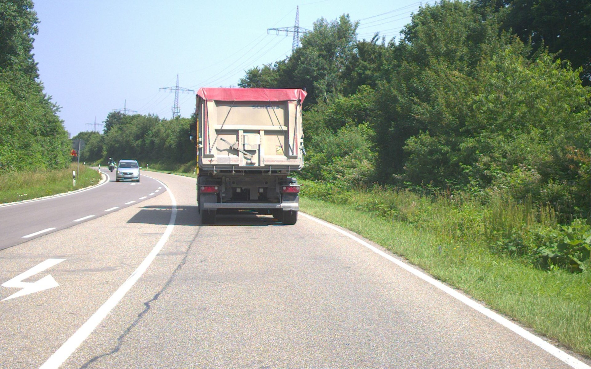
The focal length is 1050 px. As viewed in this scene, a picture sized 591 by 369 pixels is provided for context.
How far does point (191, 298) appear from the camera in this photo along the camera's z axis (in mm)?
12131

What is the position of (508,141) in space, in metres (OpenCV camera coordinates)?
(6.84, -1.24, 33.55)

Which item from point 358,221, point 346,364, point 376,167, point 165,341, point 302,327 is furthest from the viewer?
point 376,167

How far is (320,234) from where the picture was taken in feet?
73.7

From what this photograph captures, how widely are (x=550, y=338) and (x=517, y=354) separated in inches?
40.1

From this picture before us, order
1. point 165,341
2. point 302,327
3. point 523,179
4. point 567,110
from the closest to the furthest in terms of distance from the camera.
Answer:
point 165,341 < point 302,327 < point 523,179 < point 567,110

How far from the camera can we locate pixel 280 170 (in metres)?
24.8

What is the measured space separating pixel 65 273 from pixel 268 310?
425 centimetres

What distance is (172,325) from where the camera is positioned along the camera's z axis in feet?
33.3

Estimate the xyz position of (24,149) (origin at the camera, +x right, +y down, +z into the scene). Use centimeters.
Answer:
(-1520, -173, 5960)

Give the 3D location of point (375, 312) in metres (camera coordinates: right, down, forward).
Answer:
(0.86, 1.37, 11.08)

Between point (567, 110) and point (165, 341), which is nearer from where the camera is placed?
point (165, 341)

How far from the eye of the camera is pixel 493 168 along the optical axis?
107 ft

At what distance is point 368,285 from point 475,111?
25.7 m

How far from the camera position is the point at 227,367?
8033 mm

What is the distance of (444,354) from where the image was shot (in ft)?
28.1

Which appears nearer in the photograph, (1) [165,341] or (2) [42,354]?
(2) [42,354]

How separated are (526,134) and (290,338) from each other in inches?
967

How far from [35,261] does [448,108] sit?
2765cm

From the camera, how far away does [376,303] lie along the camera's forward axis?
460 inches

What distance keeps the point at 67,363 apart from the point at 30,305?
3343mm

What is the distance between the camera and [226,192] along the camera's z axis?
1003 inches

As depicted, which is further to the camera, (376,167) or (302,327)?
(376,167)
